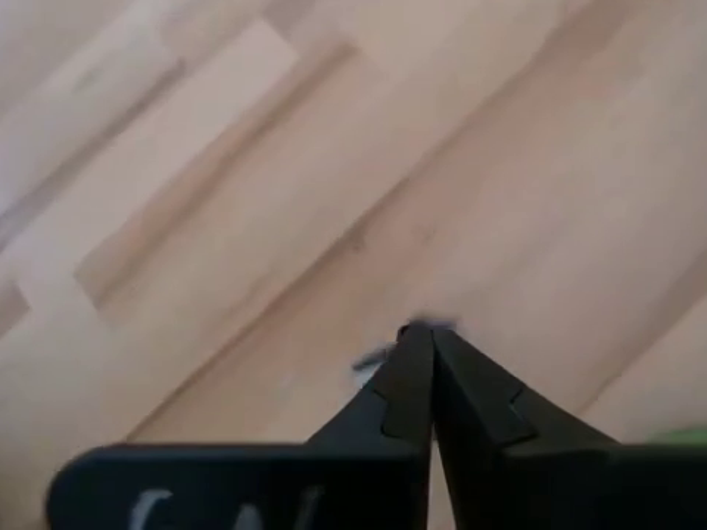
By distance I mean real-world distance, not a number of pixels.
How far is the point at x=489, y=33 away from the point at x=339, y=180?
It comes to 0.115 metres.
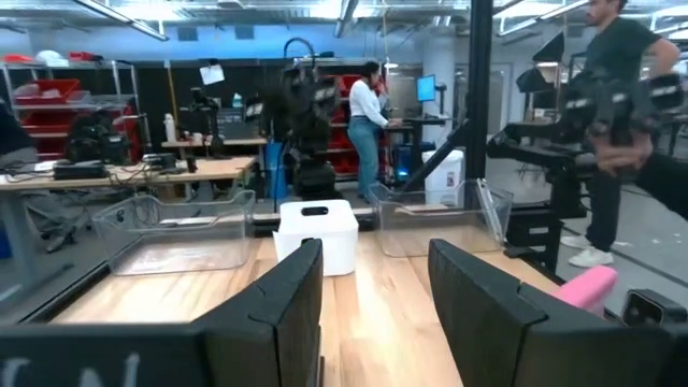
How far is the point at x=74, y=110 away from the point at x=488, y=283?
It comes to 4.787 metres.
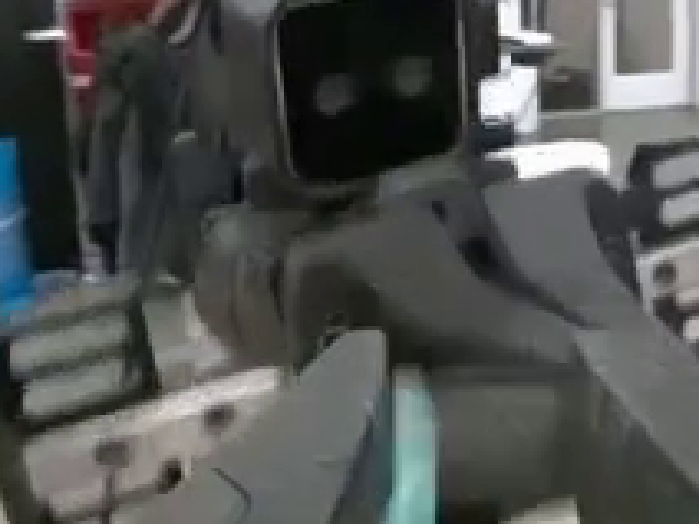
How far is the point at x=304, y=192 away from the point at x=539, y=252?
It comes to 0.051 metres.
